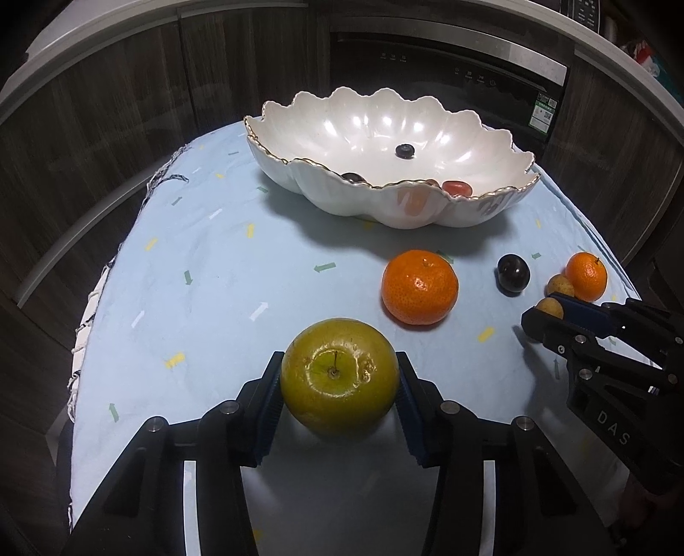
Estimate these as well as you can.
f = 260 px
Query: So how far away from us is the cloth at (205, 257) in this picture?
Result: 7.1 in
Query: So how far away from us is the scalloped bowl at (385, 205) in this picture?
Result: 5.7 in
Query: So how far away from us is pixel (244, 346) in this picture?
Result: 5.6 in
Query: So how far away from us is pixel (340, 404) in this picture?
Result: 3.2 in
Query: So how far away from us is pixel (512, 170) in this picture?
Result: 7.7 in
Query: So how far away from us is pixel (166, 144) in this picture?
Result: 15.7 in
